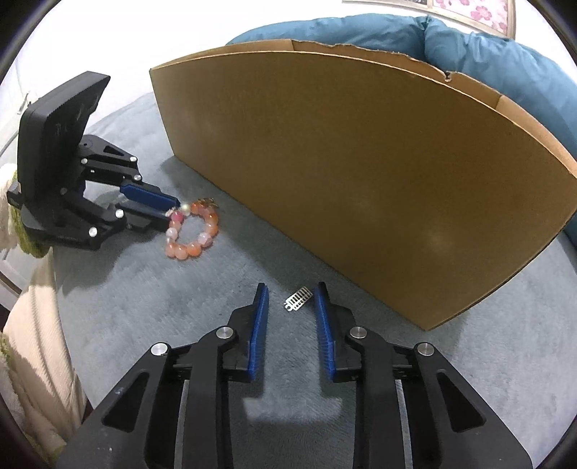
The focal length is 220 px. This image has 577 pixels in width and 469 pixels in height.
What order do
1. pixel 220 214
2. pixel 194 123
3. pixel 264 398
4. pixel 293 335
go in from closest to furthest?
pixel 264 398, pixel 293 335, pixel 194 123, pixel 220 214

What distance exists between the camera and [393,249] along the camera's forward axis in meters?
0.09

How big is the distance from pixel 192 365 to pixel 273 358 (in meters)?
0.05

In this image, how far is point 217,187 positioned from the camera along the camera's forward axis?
7.05 inches

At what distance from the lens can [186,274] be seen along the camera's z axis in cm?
12.8

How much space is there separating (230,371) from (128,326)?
94 millimetres

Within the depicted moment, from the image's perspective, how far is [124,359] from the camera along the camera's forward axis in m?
0.09

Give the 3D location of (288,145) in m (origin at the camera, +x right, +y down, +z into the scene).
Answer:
(-0.003, -0.038, 0.087)

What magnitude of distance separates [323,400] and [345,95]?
0.404 ft

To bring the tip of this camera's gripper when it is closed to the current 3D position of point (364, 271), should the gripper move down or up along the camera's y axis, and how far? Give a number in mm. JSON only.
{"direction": "up", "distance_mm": 19}

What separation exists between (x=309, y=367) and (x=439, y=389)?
65 millimetres

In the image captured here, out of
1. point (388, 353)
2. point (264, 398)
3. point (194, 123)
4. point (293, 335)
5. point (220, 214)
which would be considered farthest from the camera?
point (220, 214)

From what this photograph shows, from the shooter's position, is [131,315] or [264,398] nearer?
[264,398]

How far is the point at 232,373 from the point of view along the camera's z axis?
0.06 metres

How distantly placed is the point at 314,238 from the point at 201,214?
9.0cm

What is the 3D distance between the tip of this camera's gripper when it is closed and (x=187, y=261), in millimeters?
75

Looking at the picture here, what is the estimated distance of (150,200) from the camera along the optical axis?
16.1cm

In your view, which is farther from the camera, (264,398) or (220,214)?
(220,214)

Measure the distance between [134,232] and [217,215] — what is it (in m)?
0.08

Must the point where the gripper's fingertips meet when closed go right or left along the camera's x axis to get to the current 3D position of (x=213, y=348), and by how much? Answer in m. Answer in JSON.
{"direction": "left", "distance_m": 0.029}

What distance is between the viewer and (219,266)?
5.21 inches

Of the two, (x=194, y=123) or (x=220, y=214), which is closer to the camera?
(x=194, y=123)

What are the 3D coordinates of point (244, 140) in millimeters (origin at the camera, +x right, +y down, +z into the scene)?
(-26, -51, 105)

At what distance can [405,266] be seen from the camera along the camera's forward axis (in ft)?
0.28

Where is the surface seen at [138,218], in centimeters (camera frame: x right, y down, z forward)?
(-12.3, -1.6, 14.3)

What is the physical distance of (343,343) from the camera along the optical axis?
7.4 centimetres

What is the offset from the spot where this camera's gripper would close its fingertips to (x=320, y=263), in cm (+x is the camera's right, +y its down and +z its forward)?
(1.4, -2.1, 0.4)
